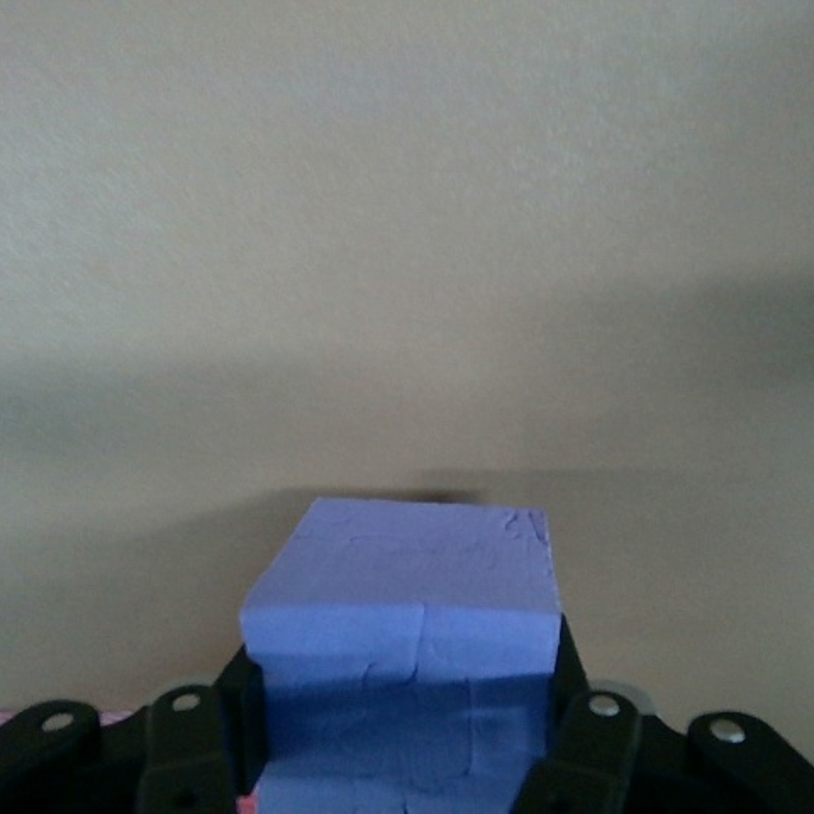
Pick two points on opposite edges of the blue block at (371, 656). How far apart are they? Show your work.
True span ≈ 6.0 cm
Endpoints: (251, 656), (555, 656)
Apparent span = 555 - 251 = 304 px
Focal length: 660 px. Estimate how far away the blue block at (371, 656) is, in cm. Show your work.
Depth = focal length * true span / apparent span = 660 * 6.0 / 304 = 13.0 cm
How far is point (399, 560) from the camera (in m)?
0.144
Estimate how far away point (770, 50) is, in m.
0.194
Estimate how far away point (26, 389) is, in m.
0.202
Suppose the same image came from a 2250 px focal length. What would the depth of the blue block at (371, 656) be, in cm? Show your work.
Depth = focal length * true span / apparent span = 2250 * 6.0 / 304 = 44.4 cm
